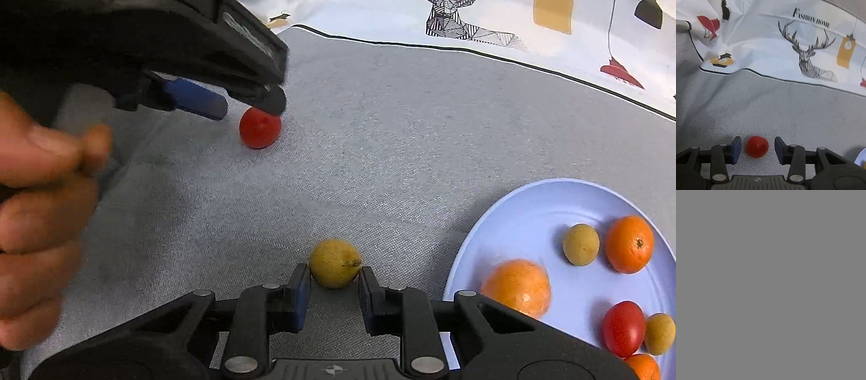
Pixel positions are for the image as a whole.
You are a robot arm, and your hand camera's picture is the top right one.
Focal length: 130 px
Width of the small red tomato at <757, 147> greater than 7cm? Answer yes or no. No.
